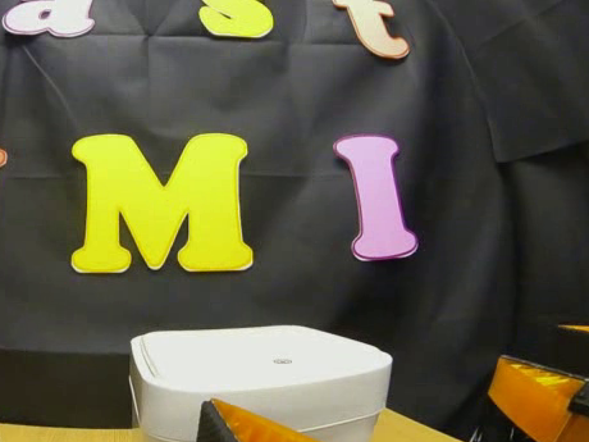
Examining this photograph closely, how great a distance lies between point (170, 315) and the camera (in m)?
0.684

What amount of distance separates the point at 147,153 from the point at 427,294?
668 millimetres

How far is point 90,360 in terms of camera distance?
59.5 cm

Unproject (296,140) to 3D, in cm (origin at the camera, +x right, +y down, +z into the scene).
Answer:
(1.2, -18.4, 83.8)

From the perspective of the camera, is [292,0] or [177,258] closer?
[177,258]

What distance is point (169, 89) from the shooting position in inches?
29.79

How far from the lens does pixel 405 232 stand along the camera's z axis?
871mm

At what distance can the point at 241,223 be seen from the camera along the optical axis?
772 mm

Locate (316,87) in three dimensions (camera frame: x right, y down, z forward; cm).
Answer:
(7.2, -32.4, 87.3)

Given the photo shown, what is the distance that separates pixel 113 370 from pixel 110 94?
1.947 ft

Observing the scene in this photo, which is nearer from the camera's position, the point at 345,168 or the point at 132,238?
the point at 132,238

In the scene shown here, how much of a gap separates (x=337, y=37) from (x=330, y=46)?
4.9 cm

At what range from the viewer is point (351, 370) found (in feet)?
0.865

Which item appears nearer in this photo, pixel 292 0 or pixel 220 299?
pixel 220 299

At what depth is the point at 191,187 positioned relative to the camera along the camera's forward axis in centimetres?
74.1

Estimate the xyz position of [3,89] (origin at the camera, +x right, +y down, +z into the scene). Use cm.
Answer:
(-53.9, -31.6, 61.6)

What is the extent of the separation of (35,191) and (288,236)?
0.485m

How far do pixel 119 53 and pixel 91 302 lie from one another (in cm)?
57.3

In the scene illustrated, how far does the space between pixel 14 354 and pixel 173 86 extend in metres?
0.660

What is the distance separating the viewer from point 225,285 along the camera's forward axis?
73.9 centimetres

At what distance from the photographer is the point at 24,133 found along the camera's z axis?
0.625 metres
